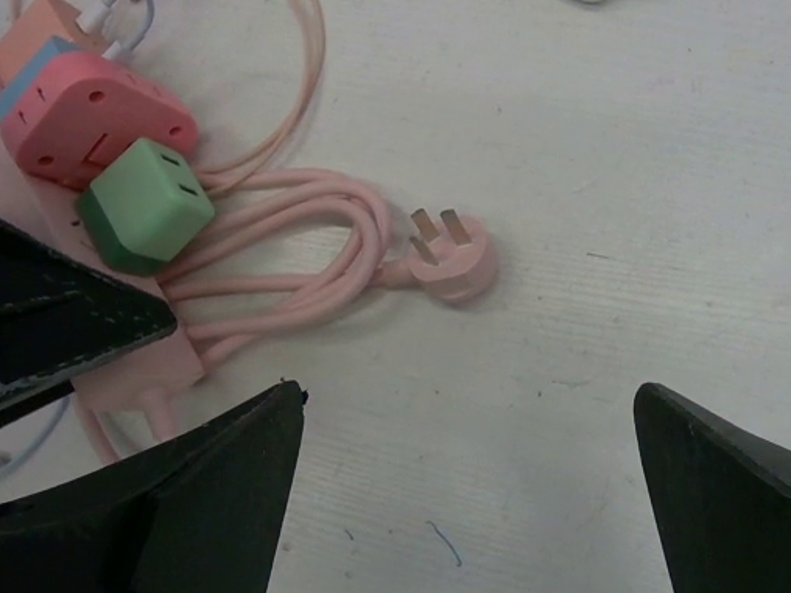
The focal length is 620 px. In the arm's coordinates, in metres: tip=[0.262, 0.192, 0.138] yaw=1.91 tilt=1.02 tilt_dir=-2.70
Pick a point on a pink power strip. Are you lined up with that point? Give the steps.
Pink power strip: at (36, 206)
Where the gripper would land if lowered straight down: (516, 403)
Gap right in the image ~ -0.185 m
Gap up in the image ~ 0.078 m
Image right, in the arm's axes = (cos(yaw), sin(yaw)) = (cos(1.91), sin(1.91)) = (-0.333, 0.943)
Image up, in the arm's axes = (-sin(yaw), cos(yaw)) = (-0.943, -0.333)
Move = gap right * image right + gap up * image up = -0.185 * (-0.333, 0.943) + 0.078 * (-0.943, -0.333) = (-0.012, -0.200) m
Goal = tip + move = (0.262, 0.192) + (-0.012, -0.200) = (0.250, -0.008) m
Length of the move = sqrt((-0.012)**2 + (-0.200)**2) = 0.200 m
Lined up (within 0.02 m)? 0.200 >= 0.02, so no
